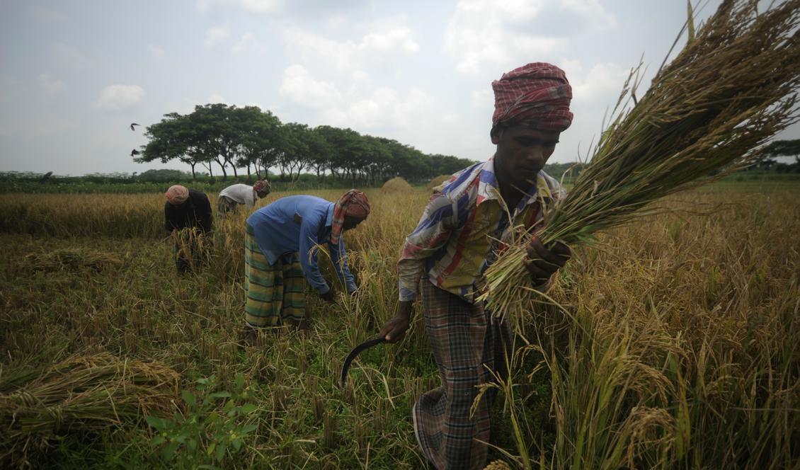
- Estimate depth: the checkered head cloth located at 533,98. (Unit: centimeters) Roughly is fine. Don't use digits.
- one hundred thirty-one centimetres
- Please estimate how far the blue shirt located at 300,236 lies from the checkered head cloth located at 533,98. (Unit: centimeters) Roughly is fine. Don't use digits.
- one hundred sixty centimetres
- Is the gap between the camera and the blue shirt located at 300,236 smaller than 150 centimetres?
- no
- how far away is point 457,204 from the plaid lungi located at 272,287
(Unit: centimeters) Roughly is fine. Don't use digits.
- one hundred sixty-seven centimetres
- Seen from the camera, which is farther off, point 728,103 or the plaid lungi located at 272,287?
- the plaid lungi located at 272,287
